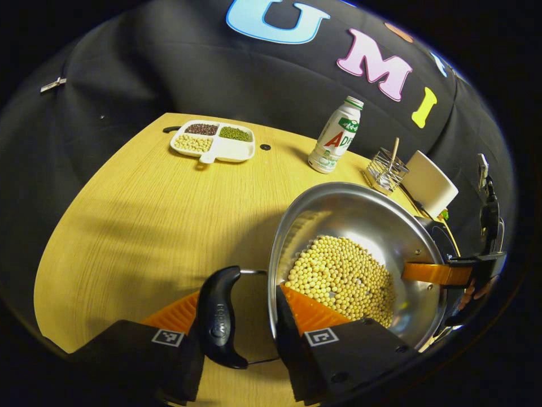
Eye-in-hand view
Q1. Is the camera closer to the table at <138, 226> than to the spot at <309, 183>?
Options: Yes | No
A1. Yes

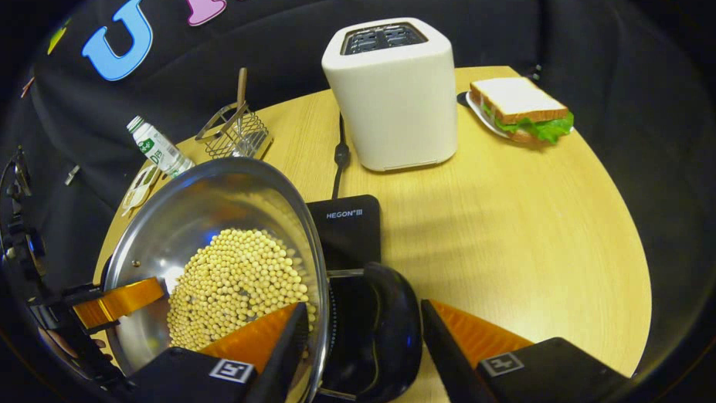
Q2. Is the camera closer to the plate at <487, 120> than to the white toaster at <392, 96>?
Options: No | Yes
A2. No

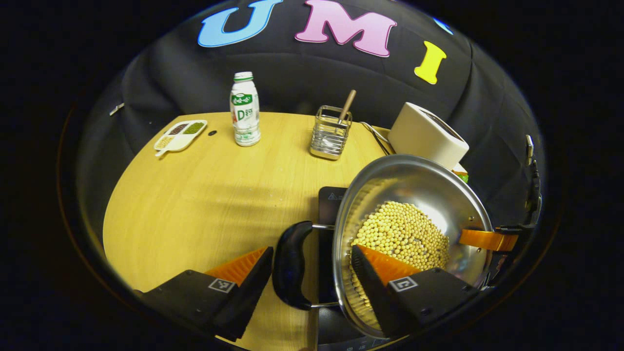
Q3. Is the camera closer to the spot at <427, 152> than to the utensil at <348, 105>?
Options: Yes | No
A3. Yes

